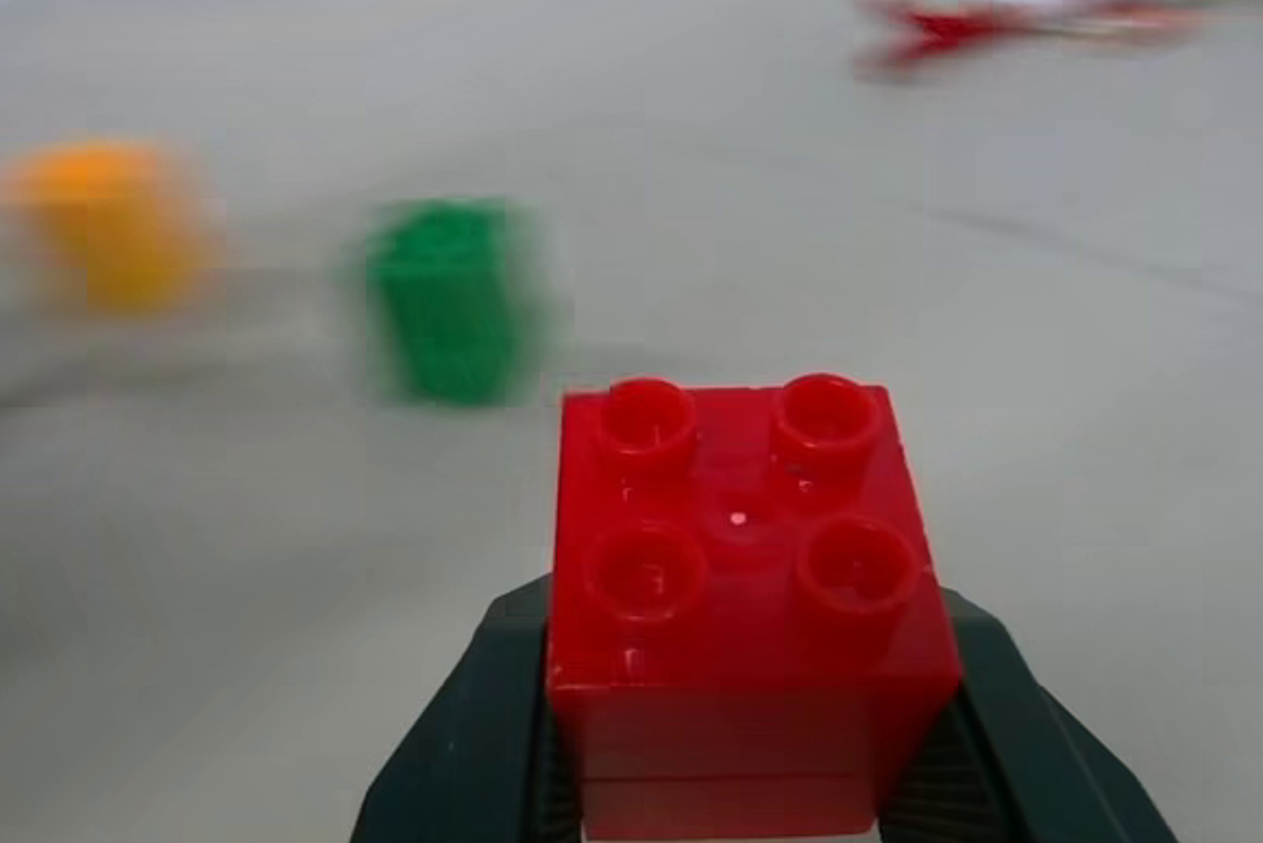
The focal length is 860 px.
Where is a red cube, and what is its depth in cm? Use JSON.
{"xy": [754, 658], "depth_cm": 6.6}
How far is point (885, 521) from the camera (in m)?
0.07
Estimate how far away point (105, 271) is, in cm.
24.1
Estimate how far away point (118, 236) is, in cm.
23.9
